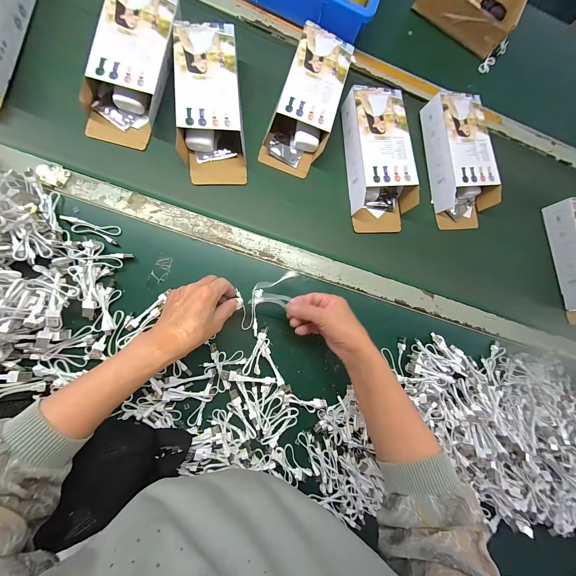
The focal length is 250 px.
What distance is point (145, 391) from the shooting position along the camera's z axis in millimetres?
364

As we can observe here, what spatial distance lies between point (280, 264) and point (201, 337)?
0.189 meters

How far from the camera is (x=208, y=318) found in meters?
0.311

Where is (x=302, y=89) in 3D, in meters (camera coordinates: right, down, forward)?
(0.025, -0.337, 0.429)

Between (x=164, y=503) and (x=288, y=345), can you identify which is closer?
(x=164, y=503)

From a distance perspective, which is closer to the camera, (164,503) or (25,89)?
(164,503)

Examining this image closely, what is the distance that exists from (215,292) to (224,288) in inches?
0.95

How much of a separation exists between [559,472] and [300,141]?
27.25 inches

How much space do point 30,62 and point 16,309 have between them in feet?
1.331

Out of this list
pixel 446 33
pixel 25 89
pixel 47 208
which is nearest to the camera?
pixel 47 208

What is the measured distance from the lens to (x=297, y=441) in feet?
1.304

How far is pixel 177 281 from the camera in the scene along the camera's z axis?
1.313ft

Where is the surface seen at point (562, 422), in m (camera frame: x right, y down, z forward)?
(0.444, 0.217, 0.408)

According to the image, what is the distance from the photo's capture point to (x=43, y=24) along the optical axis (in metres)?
0.414

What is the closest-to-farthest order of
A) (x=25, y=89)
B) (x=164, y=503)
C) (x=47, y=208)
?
(x=164, y=503)
(x=47, y=208)
(x=25, y=89)

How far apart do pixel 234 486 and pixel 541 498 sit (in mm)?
480

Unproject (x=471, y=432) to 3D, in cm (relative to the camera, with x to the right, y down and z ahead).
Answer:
(27.5, 21.6, 37.8)

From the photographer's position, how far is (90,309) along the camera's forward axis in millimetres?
355

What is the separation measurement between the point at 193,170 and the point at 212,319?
275 mm

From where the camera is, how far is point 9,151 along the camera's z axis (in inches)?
14.90

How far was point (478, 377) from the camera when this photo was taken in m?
0.429

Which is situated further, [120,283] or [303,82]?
[303,82]

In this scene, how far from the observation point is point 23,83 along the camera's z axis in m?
0.402
